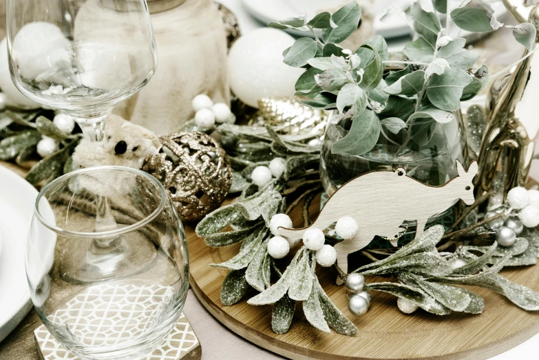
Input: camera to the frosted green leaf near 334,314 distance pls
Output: 0.521 m.
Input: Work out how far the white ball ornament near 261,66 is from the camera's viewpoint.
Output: 0.717 m.
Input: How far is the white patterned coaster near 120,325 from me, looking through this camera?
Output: 0.488 m.
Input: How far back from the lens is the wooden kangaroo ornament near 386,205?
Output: 0.544 m.
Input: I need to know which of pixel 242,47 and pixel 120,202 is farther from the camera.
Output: Pixel 242,47.
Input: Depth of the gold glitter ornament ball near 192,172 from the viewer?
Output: 0.601 m.
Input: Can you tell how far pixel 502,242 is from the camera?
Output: 0.570 m.
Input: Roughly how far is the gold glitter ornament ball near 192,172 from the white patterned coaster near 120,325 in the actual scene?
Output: 0.147 m.
